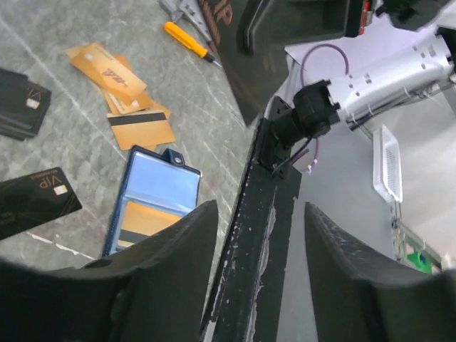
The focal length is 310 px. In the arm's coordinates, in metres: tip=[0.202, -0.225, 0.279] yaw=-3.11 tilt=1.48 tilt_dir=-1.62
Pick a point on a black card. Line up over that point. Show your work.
Black card: at (23, 202)
Spot straight below the gripper: (98, 290)
Error right in the picture ≈ -0.093 m
Error up in the picture ≈ 0.070 m
Picture right, in the arm's axes = (cos(yaw), sin(yaw)) = (cos(-3.11), sin(-3.11)) = (-1.000, -0.032)
Picture up, in the arm's axes = (-sin(yaw), cos(yaw)) = (0.032, -1.000)
Move = error right × picture right + error up × picture up = -0.093 × (-1.000, -0.032) + 0.070 × (0.032, -1.000) = (0.095, -0.067) m
Target = tip + move = (0.202, -0.225) + (0.095, -0.067) = (0.297, -0.292) m
Length of the move = √(0.095² + (-0.067)²) = 0.116 m
Lined up before moving (within 0.02 m)? 0.116 ≥ 0.02, so no
